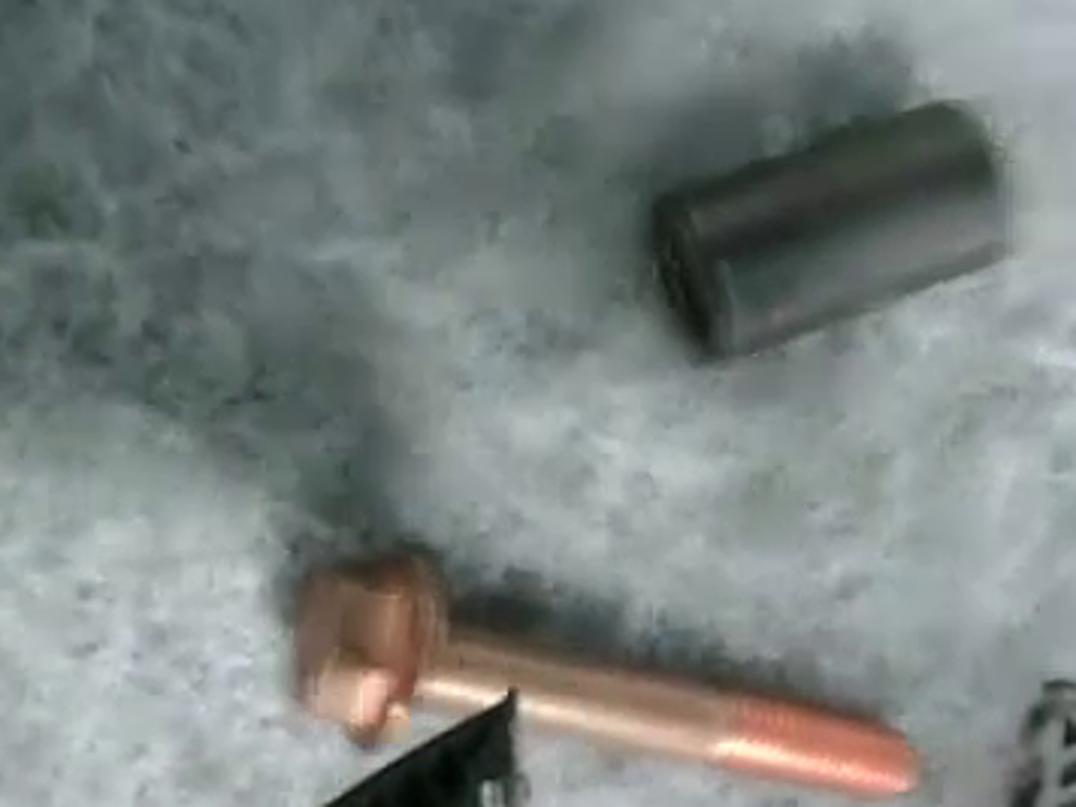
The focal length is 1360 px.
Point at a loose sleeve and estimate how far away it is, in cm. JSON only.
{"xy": [829, 228], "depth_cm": 13.5}
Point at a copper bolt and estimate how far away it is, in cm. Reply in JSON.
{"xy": [602, 702], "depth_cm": 14.6}
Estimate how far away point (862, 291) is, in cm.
14.0
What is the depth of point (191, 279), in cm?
12.9
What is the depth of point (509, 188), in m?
0.137
